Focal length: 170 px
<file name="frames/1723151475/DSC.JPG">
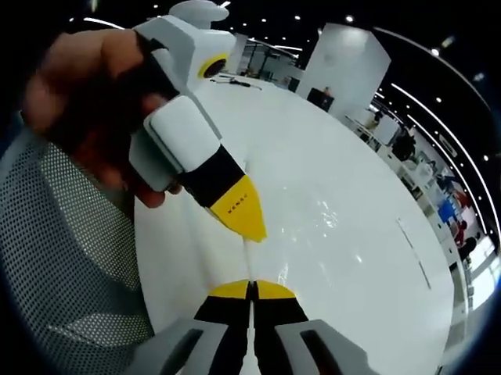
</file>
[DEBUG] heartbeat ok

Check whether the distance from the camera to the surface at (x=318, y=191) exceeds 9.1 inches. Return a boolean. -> True
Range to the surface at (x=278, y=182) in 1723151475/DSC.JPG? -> About 11.0 inches
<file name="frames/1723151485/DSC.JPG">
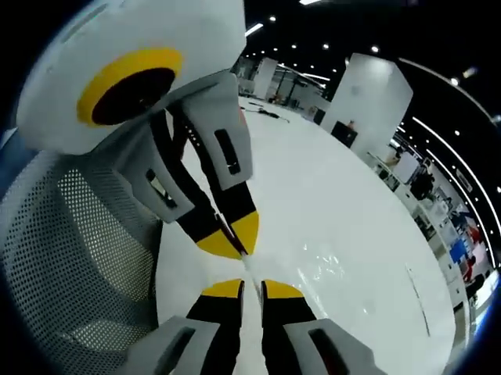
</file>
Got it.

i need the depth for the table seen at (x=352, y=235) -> About 12.8 inches
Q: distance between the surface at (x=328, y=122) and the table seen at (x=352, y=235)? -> About 100.6 inches
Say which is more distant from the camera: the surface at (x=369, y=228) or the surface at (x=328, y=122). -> The surface at (x=328, y=122)
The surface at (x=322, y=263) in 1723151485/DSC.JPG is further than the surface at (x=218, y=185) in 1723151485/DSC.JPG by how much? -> About 5.6 inches
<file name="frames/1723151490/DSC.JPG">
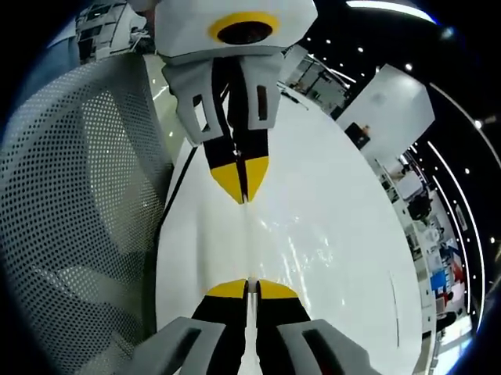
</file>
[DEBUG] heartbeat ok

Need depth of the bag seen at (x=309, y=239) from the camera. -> About 10.0 inches
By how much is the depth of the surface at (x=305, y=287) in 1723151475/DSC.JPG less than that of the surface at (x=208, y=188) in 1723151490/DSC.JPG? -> 2.1 inches
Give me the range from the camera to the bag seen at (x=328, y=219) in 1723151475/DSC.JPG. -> About 10.1 inches
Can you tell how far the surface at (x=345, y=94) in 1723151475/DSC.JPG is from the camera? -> About 70.2 inches
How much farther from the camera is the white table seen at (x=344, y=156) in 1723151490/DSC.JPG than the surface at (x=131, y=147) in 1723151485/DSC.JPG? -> 24.9 inches
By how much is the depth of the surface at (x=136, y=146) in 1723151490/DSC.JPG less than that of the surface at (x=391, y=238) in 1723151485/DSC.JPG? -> 9.3 inches
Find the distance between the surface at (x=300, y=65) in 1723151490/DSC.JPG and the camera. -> About 154.2 inches
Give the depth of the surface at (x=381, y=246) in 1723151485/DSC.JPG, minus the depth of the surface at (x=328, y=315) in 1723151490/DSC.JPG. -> 5.9 inches
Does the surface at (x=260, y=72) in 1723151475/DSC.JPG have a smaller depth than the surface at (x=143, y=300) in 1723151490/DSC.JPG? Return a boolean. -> False
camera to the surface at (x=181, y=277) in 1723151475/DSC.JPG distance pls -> About 5.4 inches
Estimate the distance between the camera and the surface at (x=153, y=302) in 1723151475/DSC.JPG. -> About 4.3 inches
